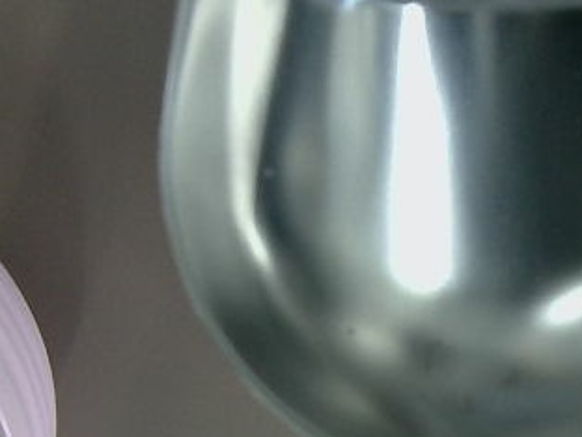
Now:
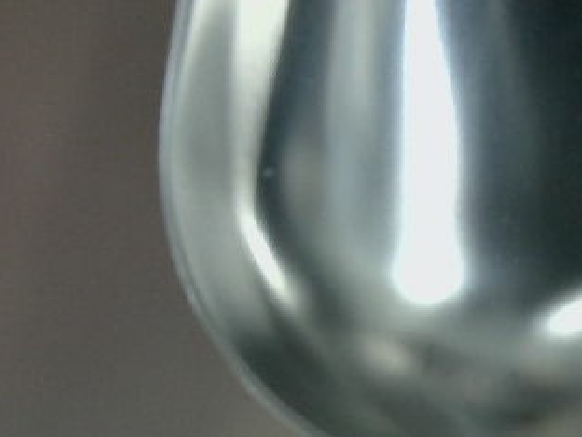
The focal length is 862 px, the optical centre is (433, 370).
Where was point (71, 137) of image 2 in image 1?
[192, 301]
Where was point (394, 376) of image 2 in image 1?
moved
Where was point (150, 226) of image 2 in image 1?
hidden
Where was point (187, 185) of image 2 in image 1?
moved
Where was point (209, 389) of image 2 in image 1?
out of view
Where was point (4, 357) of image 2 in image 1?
out of view
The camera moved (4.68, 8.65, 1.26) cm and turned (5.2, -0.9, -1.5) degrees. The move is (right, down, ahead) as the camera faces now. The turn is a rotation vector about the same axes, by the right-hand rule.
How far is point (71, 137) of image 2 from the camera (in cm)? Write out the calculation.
Same point in image 1: (192, 301)
Lens distortion: small
With the camera's turn undone = (192, 301) rotated by (-5.2, 0.9, 1.5) degrees = (208, 373)
Disparity in y = 373 − 137 = 236 px
Pixels from centre = 373 − 370 = 3 px
Depth = (focal length × move down − pixels from centre × move ahead) / disparity = (862 × 8.65 − 3 × 1.26) / 236 = (7456.3 − 3.78) / 236 = 7452.52 / 236 = 31.6 cm
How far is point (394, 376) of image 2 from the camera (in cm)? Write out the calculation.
Same point in image 1: it moved, so can't triangulate
Depth ≈ 11.3 cm
